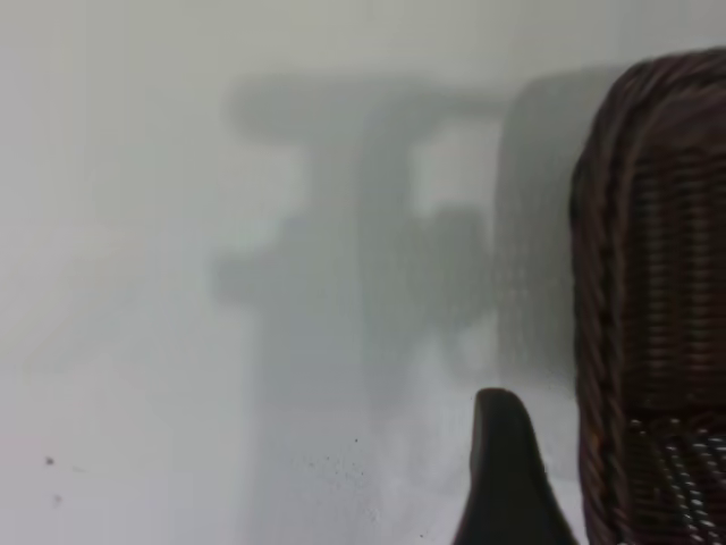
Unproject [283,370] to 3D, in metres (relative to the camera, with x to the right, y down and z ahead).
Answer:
(-0.045, 0.046, 0.353)

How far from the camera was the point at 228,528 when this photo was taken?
1.192ft

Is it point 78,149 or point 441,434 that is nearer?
point 78,149

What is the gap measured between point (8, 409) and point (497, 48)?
299 millimetres

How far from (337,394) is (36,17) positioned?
23.0 centimetres

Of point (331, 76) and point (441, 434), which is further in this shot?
point (441, 434)

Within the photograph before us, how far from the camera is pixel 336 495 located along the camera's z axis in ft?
1.192

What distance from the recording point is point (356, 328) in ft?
1.155

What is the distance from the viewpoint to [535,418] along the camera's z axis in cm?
36.2

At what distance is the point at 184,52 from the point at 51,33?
6.1cm

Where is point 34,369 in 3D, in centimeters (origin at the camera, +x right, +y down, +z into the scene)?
(-16.7, 4.4, 34.9)

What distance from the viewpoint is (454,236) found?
0.348 metres

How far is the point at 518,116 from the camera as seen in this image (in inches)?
13.40

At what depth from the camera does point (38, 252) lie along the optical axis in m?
0.341

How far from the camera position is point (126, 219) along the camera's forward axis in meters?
0.340

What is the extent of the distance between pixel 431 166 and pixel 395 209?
0.028 m

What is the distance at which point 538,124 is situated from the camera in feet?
1.120

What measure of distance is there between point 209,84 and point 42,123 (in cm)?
8.1

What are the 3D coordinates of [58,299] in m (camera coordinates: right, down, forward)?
(-0.153, 0.009, 0.344)

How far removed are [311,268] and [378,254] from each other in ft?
0.112
